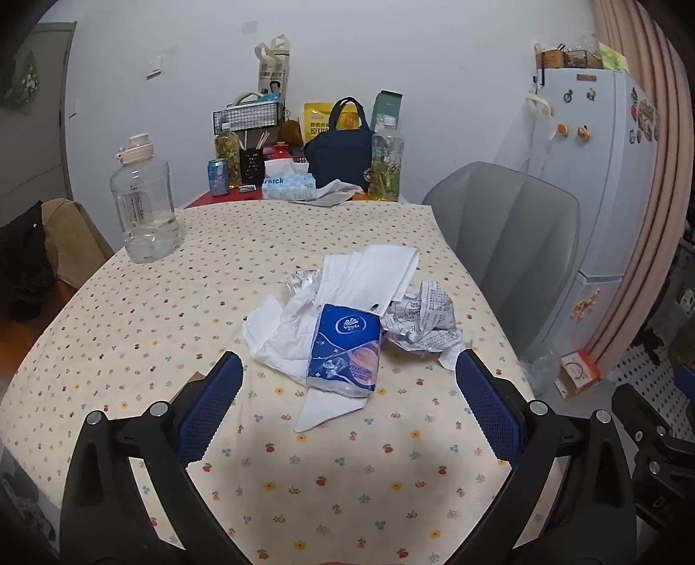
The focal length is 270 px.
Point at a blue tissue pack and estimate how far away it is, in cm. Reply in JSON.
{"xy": [343, 361], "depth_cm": 19.4}
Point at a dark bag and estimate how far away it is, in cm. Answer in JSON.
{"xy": [339, 154], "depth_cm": 70.6}
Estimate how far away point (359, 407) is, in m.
0.195
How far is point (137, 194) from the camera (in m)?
0.329
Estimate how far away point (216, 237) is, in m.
0.472
